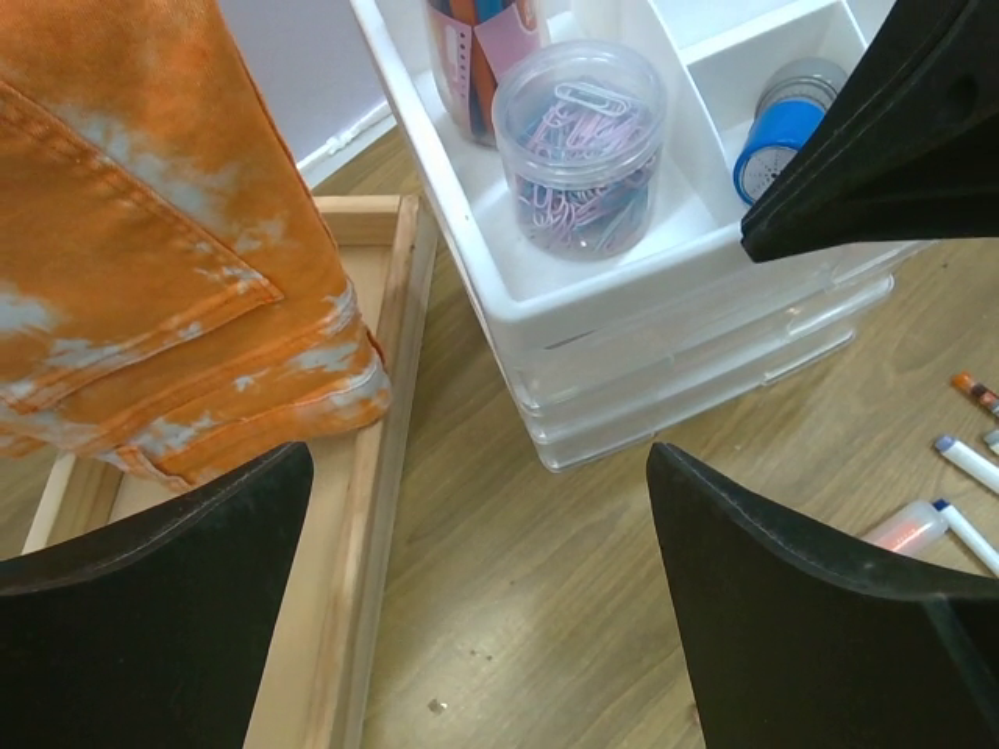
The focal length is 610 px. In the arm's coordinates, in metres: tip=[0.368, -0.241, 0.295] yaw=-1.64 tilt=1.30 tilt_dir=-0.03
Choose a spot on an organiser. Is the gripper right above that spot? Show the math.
Organiser: pixel (570, 326)
Going straight down, the gripper lands at: (556, 582)
Error right in the image ≈ 0.023 m
Error up in the image ≈ 0.071 m
Image right, in the arm's axes = (cos(yaw), sin(yaw)) = (cos(-1.64), sin(-1.64)) = (-0.069, -0.998)
Image up, in the arm's axes = (-sin(yaw), cos(yaw)) = (0.998, -0.069)
Move = error right × image right + error up × image up = 0.023 × (-0.069, -0.998) + 0.071 × (0.998, -0.069) = (0.069, -0.028) m
Target = tip + move = (0.368, -0.241) + (0.069, -0.028) = (0.437, -0.269) m
Distance to move = √(0.069² + (-0.028)²) = 0.074 m
Lined up (within 0.02 m)? 0.074 ≥ 0.02, so no
